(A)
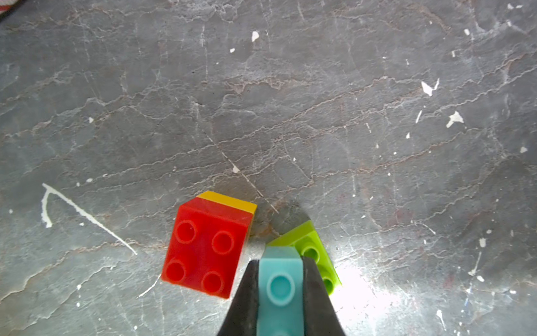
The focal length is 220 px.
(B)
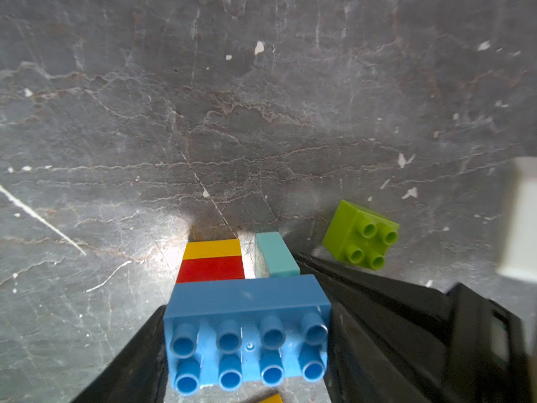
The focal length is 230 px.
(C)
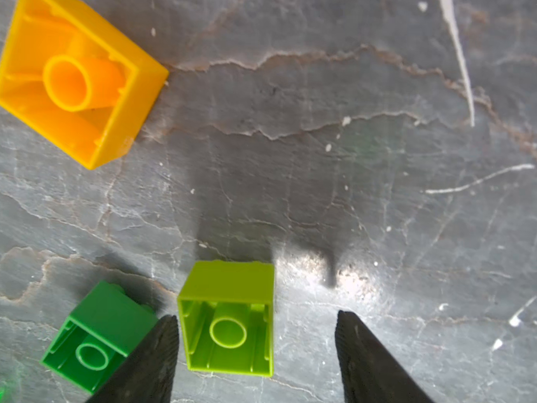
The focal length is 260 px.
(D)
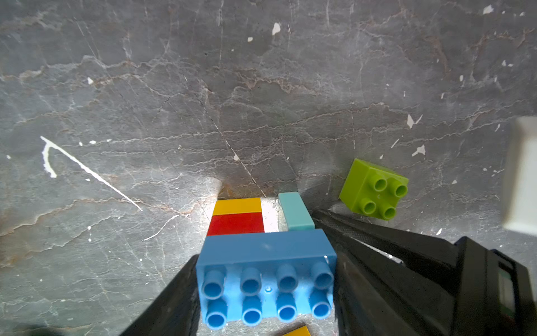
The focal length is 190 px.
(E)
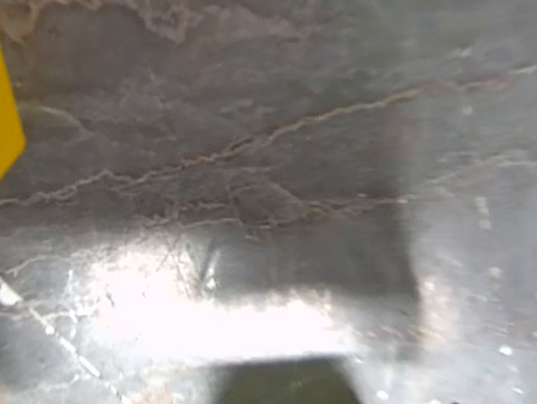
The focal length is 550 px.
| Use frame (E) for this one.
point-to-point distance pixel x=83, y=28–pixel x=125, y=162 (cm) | 2 |
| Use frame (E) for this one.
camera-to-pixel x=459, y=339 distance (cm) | 11 |
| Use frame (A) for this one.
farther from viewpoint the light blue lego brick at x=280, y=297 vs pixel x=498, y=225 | pixel x=498, y=225 |
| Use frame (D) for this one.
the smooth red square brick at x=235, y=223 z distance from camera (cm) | 11 |
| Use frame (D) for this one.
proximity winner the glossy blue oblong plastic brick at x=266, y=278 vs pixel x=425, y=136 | glossy blue oblong plastic brick at x=266, y=278 |
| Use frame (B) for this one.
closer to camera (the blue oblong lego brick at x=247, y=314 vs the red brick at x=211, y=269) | blue oblong lego brick |
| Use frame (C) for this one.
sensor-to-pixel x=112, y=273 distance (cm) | 11 |
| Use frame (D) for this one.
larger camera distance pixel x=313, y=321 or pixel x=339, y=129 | pixel x=313, y=321 |
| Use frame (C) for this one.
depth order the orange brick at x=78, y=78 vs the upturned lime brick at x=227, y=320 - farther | upturned lime brick |
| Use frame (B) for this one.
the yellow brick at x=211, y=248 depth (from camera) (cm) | 12 |
